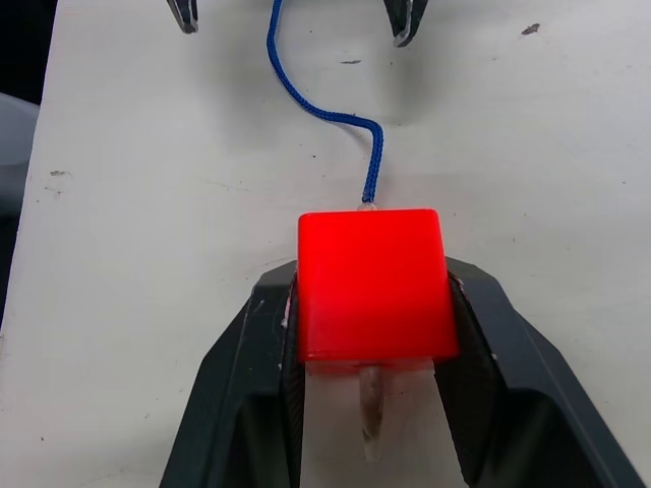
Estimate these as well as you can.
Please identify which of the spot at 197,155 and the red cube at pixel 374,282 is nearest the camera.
the red cube at pixel 374,282

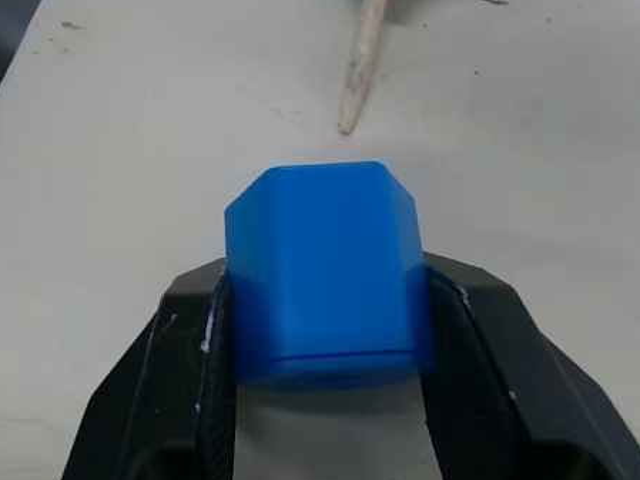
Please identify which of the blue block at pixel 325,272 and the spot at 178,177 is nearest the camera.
the blue block at pixel 325,272

